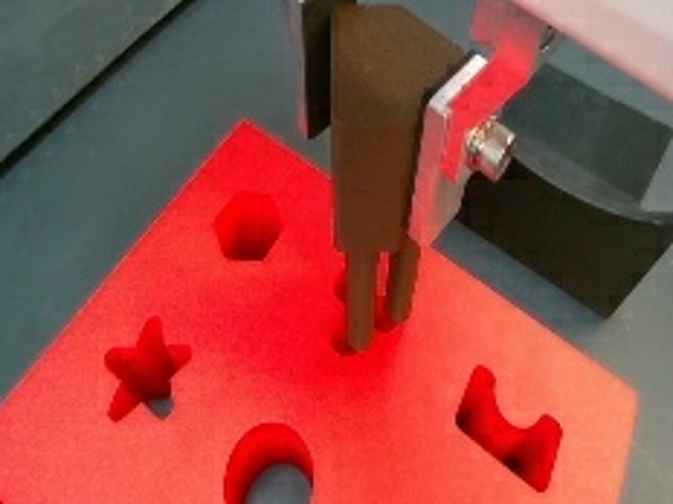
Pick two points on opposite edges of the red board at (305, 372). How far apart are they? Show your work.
Physical size ≈ 25.4 cm
Edges: (30, 372), (607, 372)
Size in the image = 607 - 30 = 577 px
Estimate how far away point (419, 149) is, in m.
0.12
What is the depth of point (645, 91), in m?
0.36
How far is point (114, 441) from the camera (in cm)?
18.2
